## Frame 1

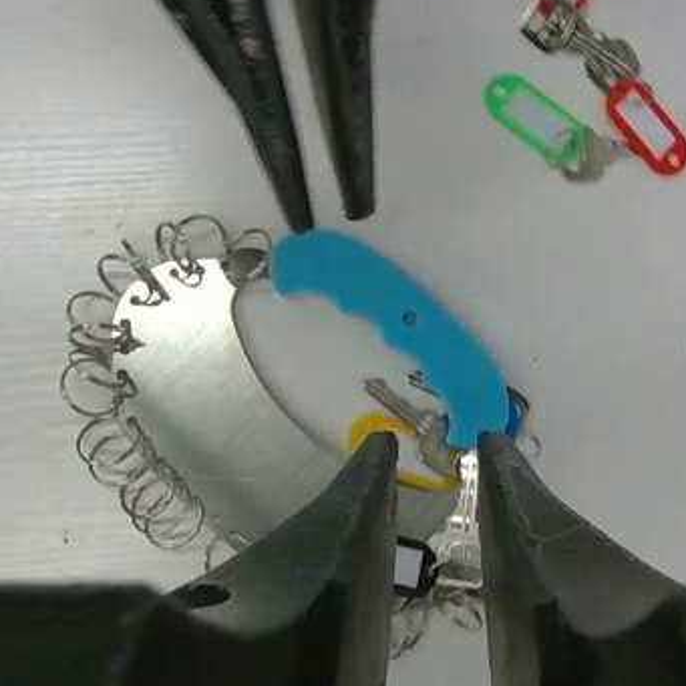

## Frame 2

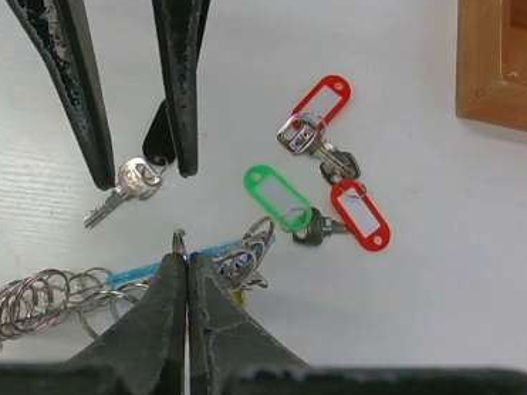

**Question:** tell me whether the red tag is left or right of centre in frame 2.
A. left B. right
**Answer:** B.

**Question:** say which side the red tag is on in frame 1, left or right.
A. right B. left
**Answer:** A.

